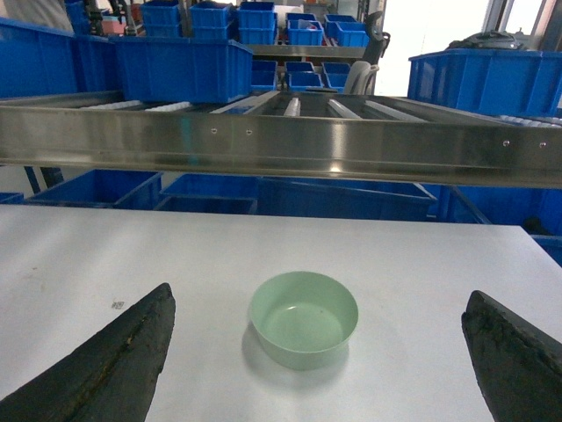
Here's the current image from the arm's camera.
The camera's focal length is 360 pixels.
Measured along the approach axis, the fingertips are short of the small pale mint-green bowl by 242 mm.
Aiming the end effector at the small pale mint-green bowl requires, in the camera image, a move down.
